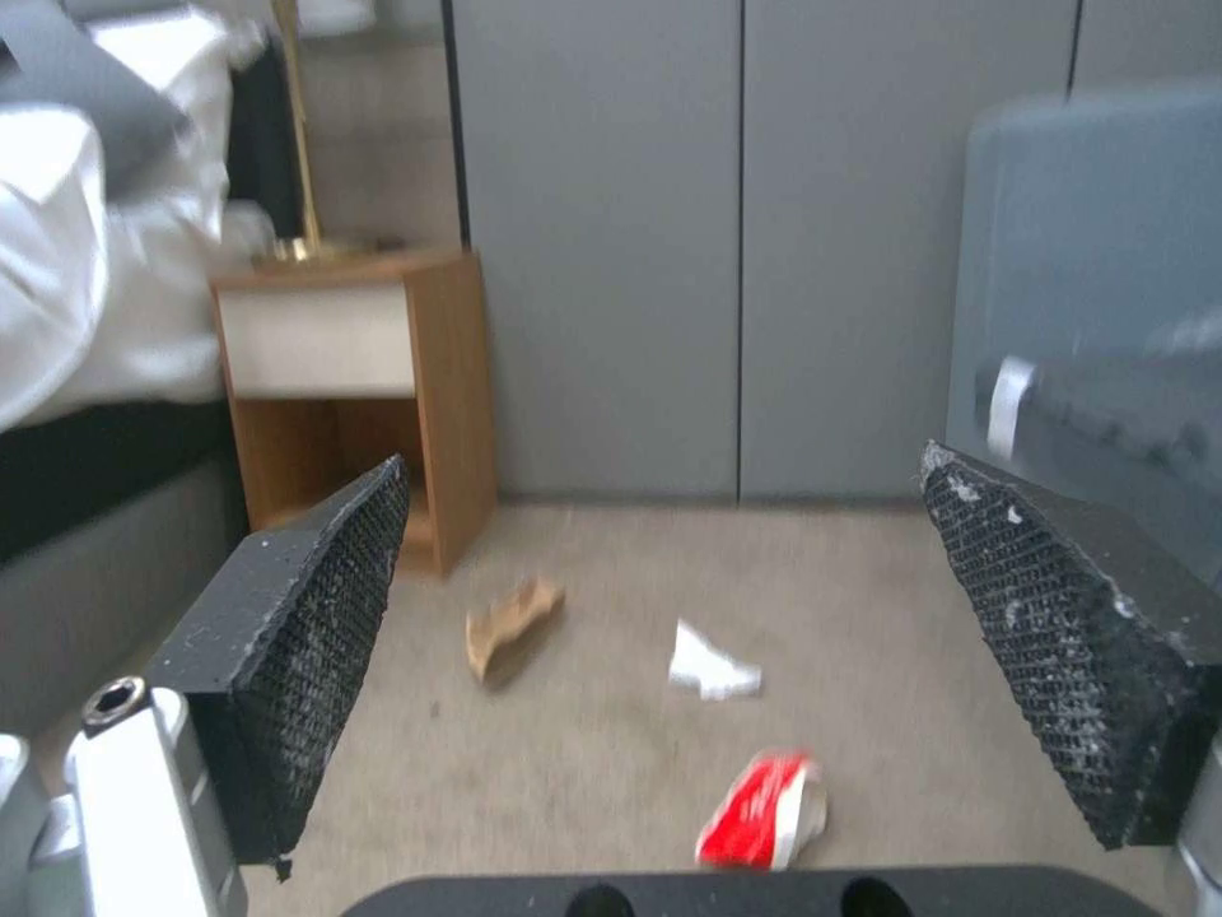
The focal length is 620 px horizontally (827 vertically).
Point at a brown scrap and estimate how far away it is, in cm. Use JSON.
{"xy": [509, 624], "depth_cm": 100.2}
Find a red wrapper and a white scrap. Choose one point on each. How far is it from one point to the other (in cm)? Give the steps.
Red wrapper: at (761, 811), depth ≈ 65.5 cm
White scrap: at (712, 664), depth ≈ 91.2 cm
Offset in the image plane ≈ 5.5 cm
Depth offset = 91.2 - 65.5 = 25.7 cm
Total distance = √(offset in the image plane² + depth offset²) = √(5.5² + 25.7²) = 26.3 cm
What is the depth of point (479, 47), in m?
1.133
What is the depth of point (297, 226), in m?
1.318
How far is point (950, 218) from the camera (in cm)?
107.2
